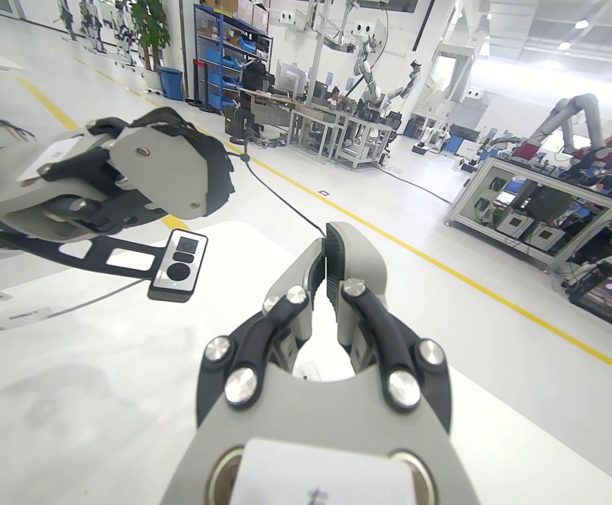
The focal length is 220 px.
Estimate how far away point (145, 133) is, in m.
0.106
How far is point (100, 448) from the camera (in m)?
0.216
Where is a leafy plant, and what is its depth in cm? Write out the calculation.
Position in the image: (147, 15)
Edge pixels: (139, 36), (167, 29)
Apparent span = √((167 - 139)² + (36 - 29)²) = 29 px
Actual span ≈ 50.6 cm
Distance from the camera = focal length · actual span / apparent span = 220 · 50.6 / 29 = 383.9 cm
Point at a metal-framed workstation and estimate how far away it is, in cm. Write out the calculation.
Position in the image: (513, 226)
Edge pixels: (515, 248), (549, 175)
Apparent span = √((549 - 515)² + (248 - 175)²) = 81 px
Actual span ≈ 85.0 cm
Distance from the camera = focal length · actual span / apparent span = 220 · 85.0 / 81 = 230.9 cm
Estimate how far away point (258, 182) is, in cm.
247.0
